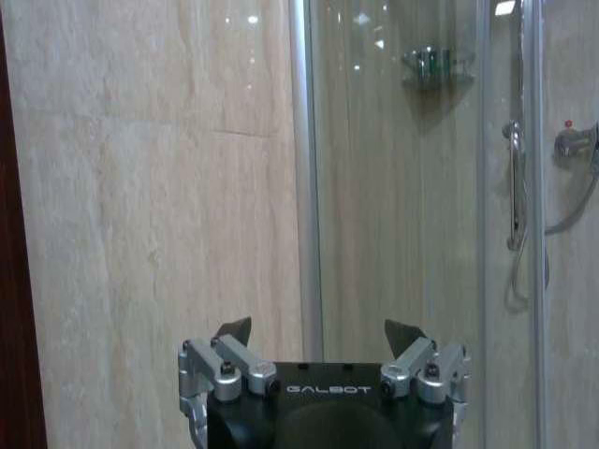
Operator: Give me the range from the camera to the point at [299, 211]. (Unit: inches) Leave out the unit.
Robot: 29.7
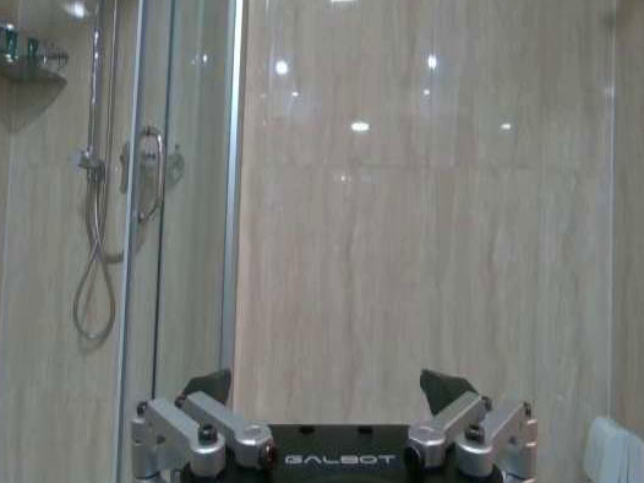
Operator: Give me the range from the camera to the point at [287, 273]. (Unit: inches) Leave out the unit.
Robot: 49.0
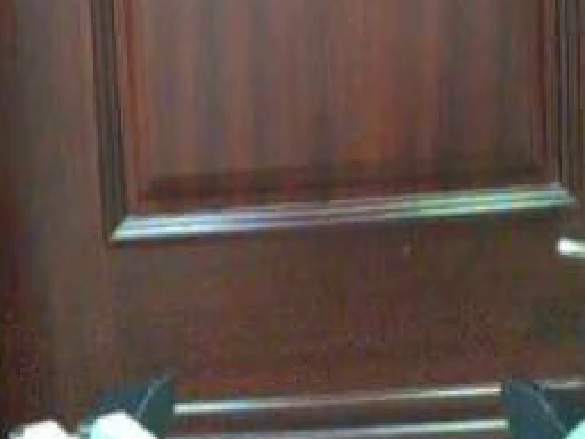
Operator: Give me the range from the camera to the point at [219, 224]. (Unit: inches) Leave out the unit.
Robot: 27.4
